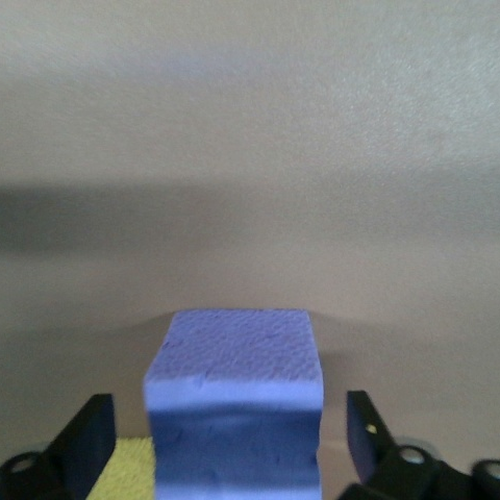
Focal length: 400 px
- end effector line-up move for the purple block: 0 inches right and 1 inch up
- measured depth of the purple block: 5 inches
